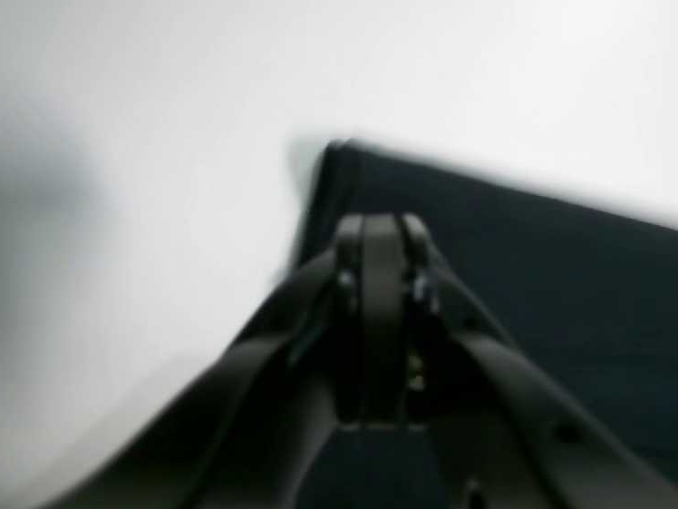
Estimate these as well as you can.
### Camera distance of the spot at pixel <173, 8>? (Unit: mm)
256

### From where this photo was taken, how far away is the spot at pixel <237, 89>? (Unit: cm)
24.8

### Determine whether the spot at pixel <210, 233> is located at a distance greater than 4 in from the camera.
Yes

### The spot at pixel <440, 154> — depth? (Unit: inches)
9.6

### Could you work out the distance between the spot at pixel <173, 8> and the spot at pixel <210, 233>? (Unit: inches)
4.8

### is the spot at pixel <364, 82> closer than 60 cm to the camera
Yes

